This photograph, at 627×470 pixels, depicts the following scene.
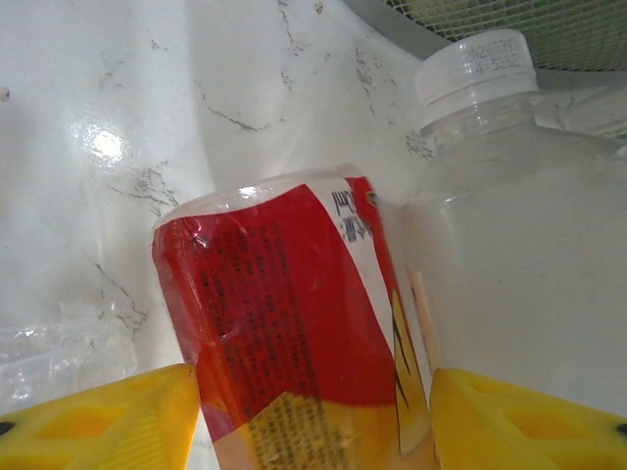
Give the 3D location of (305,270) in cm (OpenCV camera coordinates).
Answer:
(-0.2, 0.7, 8.0)

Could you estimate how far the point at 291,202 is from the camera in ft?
0.262

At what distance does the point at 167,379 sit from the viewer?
81 millimetres

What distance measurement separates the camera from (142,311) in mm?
138

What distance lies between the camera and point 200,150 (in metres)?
0.137

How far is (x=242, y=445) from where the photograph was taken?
83mm

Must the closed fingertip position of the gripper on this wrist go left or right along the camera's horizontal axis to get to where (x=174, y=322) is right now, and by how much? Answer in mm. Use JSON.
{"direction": "left", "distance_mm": 33}

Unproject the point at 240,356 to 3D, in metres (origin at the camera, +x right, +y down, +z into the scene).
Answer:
(-0.015, 0.025, 0.081)

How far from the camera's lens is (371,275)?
8.4cm

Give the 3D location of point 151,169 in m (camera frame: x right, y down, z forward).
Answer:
(-0.058, -0.024, 0.137)

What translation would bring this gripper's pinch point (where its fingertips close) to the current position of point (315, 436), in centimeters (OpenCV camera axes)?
(0.0, 0.6, -1.2)

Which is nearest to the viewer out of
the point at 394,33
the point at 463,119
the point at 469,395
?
the point at 469,395

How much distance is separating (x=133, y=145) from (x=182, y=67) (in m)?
0.033

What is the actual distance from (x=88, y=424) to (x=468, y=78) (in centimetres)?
11.5

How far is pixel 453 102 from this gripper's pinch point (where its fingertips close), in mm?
80

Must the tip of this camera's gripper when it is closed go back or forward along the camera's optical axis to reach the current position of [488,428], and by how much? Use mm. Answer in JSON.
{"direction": "back", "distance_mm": 28}

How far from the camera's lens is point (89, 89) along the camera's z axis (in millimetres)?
136

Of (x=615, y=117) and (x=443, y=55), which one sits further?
(x=615, y=117)

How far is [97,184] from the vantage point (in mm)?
137

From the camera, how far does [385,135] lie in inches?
5.41

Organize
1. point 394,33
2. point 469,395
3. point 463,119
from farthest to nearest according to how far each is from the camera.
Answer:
point 394,33, point 463,119, point 469,395

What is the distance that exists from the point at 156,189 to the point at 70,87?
48 millimetres

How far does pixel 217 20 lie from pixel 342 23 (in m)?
0.045

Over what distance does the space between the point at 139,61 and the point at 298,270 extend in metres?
0.107

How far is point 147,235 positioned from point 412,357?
99 millimetres

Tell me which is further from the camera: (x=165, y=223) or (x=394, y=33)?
(x=394, y=33)
